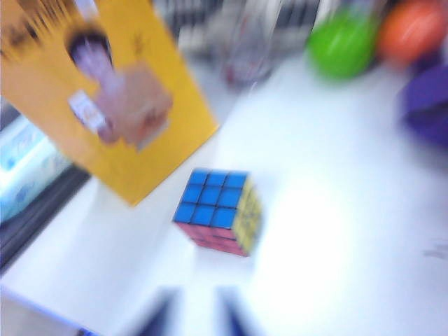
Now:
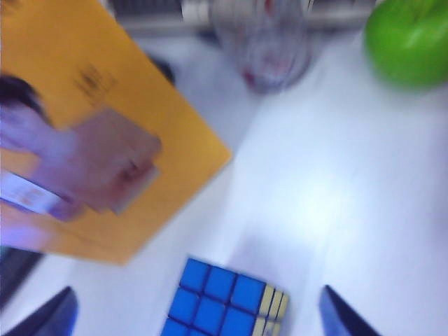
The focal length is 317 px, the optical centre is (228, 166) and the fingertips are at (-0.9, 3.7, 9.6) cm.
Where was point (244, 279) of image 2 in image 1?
[233, 174]
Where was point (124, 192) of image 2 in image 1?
[145, 134]
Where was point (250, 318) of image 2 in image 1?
[238, 191]
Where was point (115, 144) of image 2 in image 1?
[146, 93]
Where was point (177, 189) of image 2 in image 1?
[177, 146]
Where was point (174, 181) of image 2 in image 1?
[176, 138]
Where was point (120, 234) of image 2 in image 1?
[135, 172]
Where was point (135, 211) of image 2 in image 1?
[149, 154]
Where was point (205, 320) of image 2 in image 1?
[207, 198]
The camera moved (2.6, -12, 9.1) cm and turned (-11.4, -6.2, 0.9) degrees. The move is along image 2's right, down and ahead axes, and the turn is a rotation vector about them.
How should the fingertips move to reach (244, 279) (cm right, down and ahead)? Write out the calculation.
Match in image 1: (233, 174)
Lens distortion: small
With the camera's turn undone = (233, 174) rotated by (11.4, 6.2, -0.9) degrees = (268, 110)
Parallax in y = 110 − 279 = -169 px
Pixels from centre = 110 − 166 = -56 px
Depth = (focal length × move down − pixels from centre × move ahead) / parallax = (317 × (-12) − (-56) × 9.1) / (-169) = (-3804 − (-509.6)) / (-169) = -3294.4 / (-169) = 19.5 cm
Right of the camera = (x − centre x) × depth / focal length = (244 − 228) × 19.5 / 317 = 1.0 cm
Down from the camera = (y − centre y) × depth / focal length = (279 − 166) × 19.5 / 317 = 7.0 cm
Offset = (right, down, depth) − fingertips = (1.0, 7.0, 19.5) − (-0.9, 3.7, 9.6) = (1.9, 3.3, 9.9) cm
Between the fingers? no
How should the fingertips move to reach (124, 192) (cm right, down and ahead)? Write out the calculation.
Match in image 1: (145, 134)
Lens distortion: small
With the camera's turn undone = (145, 134) rotated by (11.4, 6.2, -0.9) degrees = (177, 71)
Parallax in y = 71 − 192 = -121 px
Pixels from centre = 71 − 166 = -95 px
Depth = (focal length × move down − pixels from centre × move ahead) / parallax = (317 × (-12) − (-95) × 9.1) / (-121) = (-3804 − (-864.5)) / (-121) = -2939.5 / (-121) = 24.3 cm
Right of the camera = (x − centre x) × depth / focal length = (124 − 228) × 24.3 / 317 = -8.0 cm
Down from the camera = (y − centre y) × depth / focal length = (192 − 166) × 24.3 / 317 = 2.0 cm
Offset = (right, down, depth) − fingertips = (-8.0, 2.0, 24.3) − (-0.9, 3.7, 9.6) = (-7.1, -1.7, 14.7) cm
Between the fingers? no
